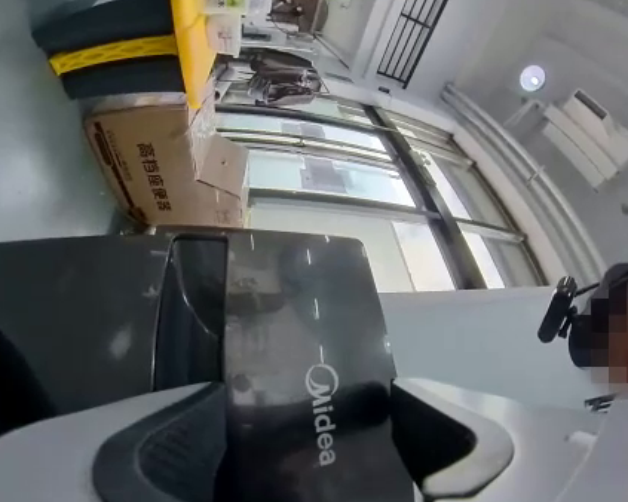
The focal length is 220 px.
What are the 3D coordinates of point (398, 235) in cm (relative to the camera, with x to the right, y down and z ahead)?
(73.9, -14.4, 190.1)

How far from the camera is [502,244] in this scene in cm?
240.0

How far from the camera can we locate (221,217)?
45.81 inches

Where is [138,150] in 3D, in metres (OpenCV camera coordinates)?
(-0.739, -0.442, 0.778)

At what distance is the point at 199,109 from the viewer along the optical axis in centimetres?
86.9

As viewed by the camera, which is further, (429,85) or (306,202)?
(429,85)

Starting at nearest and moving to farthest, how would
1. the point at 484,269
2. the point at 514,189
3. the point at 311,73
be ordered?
the point at 484,269
the point at 311,73
the point at 514,189

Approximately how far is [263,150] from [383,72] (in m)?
3.718

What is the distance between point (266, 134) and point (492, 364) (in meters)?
2.707

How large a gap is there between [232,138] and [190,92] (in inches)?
64.80

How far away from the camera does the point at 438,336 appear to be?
1.056 meters

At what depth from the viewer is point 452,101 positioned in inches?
156.94

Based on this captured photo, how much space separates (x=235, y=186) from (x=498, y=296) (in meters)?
1.874

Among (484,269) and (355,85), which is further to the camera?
(355,85)

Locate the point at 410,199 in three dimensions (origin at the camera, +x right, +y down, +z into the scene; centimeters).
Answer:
(101.5, -55.3, 225.8)

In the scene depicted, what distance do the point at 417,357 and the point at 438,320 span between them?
0.275 metres

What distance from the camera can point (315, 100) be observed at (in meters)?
3.185

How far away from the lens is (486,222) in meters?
2.575

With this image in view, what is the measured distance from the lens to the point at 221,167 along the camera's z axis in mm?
1113

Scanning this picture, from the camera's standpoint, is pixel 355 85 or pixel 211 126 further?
pixel 355 85

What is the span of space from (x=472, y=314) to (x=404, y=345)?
0.599 metres

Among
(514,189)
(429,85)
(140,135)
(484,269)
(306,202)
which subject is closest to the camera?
(140,135)

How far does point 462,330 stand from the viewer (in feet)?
3.653
